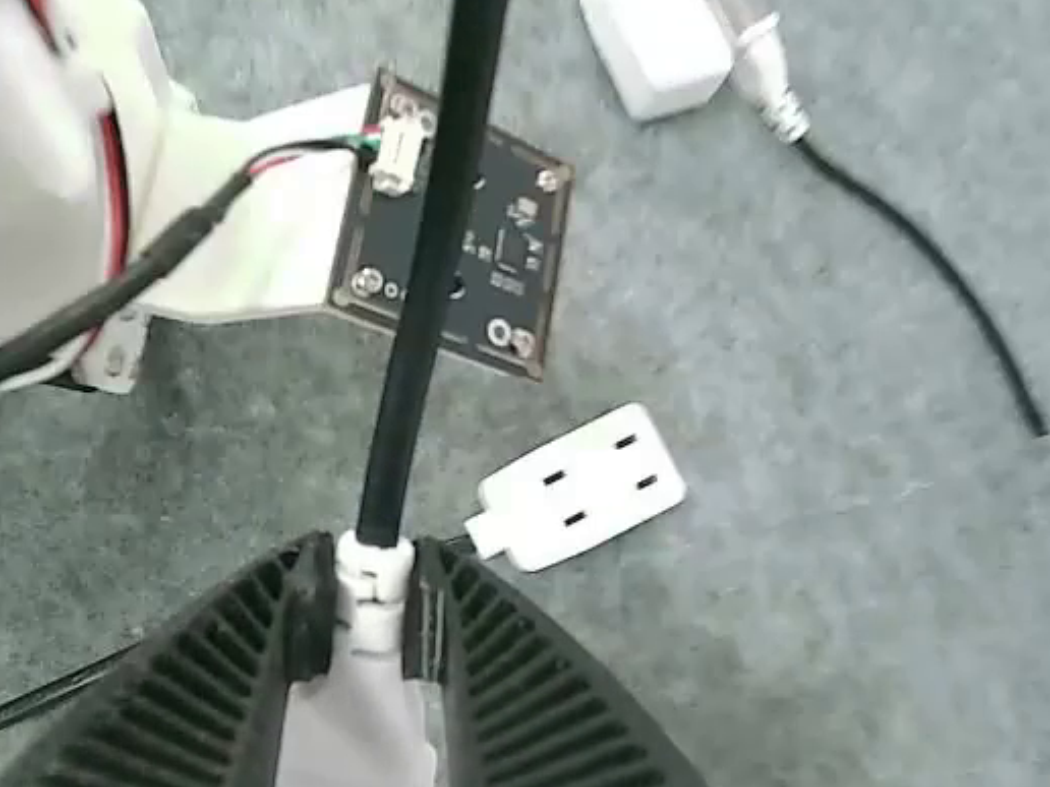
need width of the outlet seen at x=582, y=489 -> ~3.1 cm
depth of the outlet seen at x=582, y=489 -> ~24.6 cm
